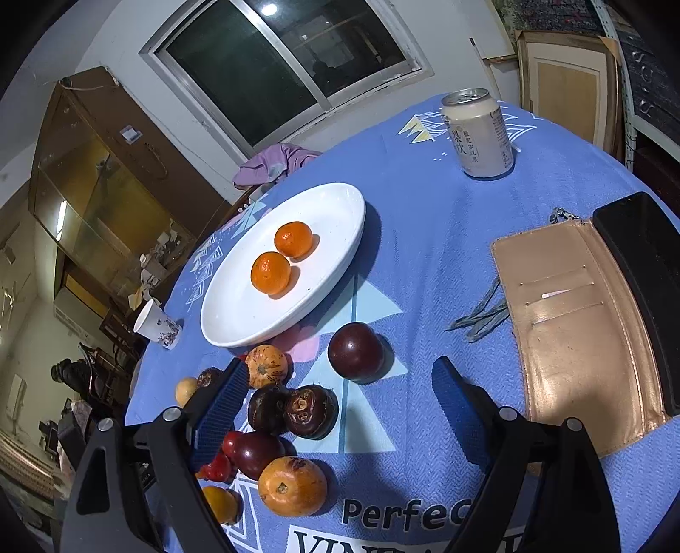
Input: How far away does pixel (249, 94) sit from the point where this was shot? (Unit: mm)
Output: It's 1109 millimetres away.
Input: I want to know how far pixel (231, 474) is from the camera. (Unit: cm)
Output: Its depth is about 18.2 centimetres.
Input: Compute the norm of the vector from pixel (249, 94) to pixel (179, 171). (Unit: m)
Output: About 0.587 metres.
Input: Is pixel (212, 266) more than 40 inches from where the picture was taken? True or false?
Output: false
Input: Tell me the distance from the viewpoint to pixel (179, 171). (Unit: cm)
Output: Its depth is about 114.1 centimetres.
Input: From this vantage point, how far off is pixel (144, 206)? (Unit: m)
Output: I'd say 1.160 metres.
